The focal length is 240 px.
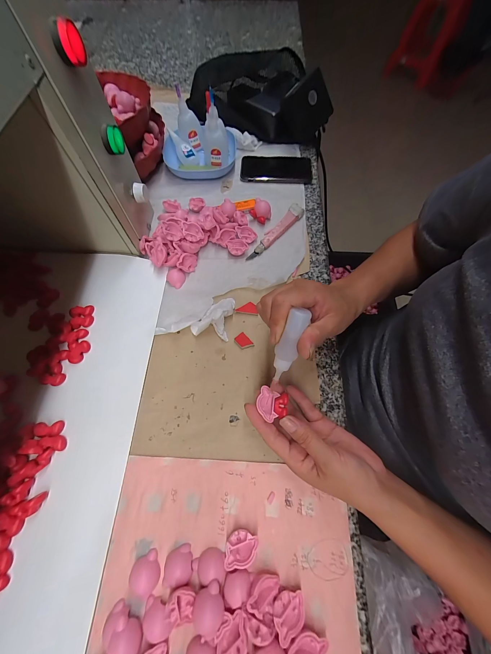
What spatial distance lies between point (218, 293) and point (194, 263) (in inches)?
2.62

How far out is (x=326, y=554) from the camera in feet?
0.807

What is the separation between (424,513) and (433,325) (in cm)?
18.4

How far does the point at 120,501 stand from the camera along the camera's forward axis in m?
0.265

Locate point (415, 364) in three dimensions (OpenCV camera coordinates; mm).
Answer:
(179, 40, 253)

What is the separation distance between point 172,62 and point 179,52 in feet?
0.187

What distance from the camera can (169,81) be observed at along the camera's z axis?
0.637 m

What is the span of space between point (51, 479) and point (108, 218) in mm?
315

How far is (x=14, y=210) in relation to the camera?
0.324 m

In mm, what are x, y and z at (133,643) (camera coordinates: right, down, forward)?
(-99, 281, 212)

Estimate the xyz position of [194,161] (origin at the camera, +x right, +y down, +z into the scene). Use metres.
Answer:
(-0.101, -0.325, 0.469)

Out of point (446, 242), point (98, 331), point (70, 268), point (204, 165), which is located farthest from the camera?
point (204, 165)

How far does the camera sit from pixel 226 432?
0.954ft

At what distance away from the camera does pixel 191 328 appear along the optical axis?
13.28 inches

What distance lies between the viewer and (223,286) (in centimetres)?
37.1

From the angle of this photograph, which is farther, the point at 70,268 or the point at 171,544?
the point at 70,268

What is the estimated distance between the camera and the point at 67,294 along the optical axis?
34.8 centimetres

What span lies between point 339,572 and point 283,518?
0.068 metres

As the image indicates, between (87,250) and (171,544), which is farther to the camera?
(87,250)

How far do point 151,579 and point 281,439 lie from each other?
0.184 metres

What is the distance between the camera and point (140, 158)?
41.8 centimetres

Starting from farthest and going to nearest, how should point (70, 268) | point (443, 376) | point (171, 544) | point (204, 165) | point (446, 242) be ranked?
point (204, 165) > point (70, 268) > point (446, 242) > point (171, 544) > point (443, 376)

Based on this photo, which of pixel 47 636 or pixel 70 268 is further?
pixel 70 268
